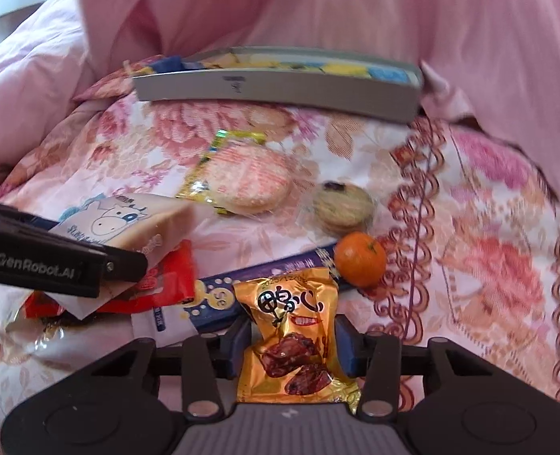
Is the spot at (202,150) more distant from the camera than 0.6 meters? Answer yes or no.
No

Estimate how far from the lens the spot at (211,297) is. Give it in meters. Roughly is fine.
Approx. 0.18 meters

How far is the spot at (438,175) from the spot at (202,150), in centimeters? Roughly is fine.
Approx. 25 centimeters

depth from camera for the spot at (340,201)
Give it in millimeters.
Approx. 231 millimeters

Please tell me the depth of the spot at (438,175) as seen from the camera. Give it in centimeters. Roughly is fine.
Approx. 24 centimeters

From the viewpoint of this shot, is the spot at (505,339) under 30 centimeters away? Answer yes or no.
Yes

